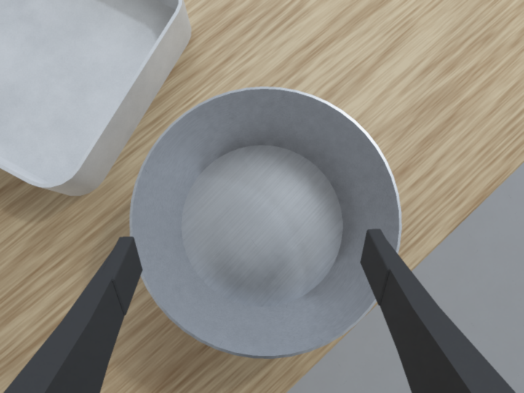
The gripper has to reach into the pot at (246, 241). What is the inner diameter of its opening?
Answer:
151 millimeters
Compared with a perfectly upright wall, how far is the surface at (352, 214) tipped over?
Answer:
16 deg
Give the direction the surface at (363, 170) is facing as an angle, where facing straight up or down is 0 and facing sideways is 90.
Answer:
82 deg
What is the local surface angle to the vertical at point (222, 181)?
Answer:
90 deg
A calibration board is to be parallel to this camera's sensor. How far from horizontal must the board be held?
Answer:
9 deg
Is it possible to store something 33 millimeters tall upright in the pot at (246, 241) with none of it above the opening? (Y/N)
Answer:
Y
